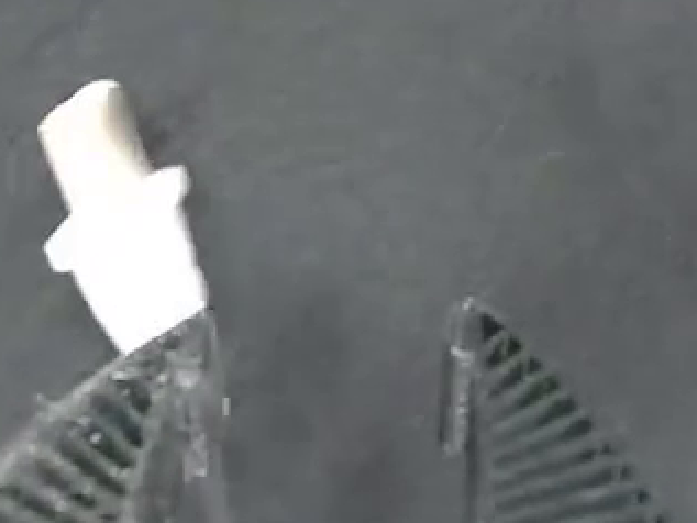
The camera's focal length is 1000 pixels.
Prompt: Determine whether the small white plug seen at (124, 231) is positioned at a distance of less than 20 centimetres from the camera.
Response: yes

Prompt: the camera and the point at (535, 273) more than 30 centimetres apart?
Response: no

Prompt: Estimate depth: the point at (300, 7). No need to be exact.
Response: 15 centimetres

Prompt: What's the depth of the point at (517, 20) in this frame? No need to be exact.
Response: 16 centimetres

